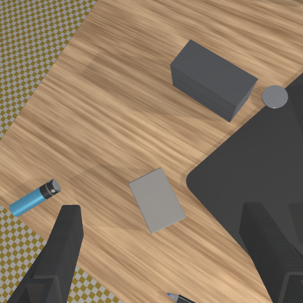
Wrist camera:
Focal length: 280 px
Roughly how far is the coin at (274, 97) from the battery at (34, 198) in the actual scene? 24.5 centimeters.
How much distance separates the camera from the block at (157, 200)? 23.7 centimeters.
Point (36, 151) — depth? 29.3 centimeters.
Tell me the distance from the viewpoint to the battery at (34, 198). 26.8 centimeters.
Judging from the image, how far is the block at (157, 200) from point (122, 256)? 6.7 centimeters.
